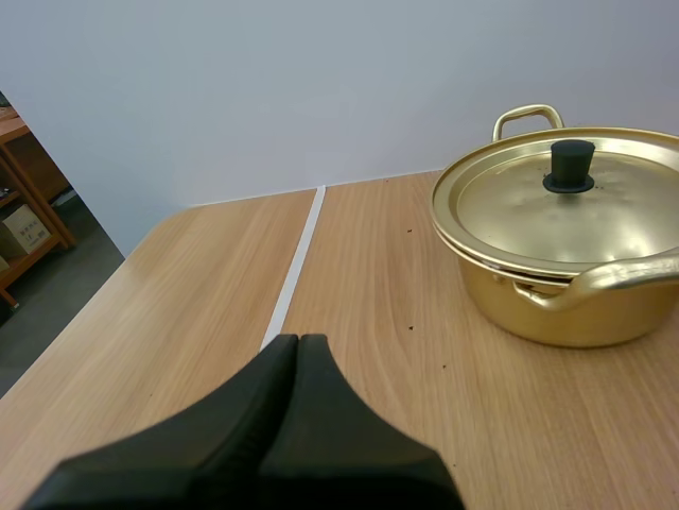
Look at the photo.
- Does this frame include the pot? Reply YES or NO.
- YES
- Which is farther away in this picture, the point at (x=589, y=87) or the point at (x=215, y=164)?
- The point at (x=215, y=164)
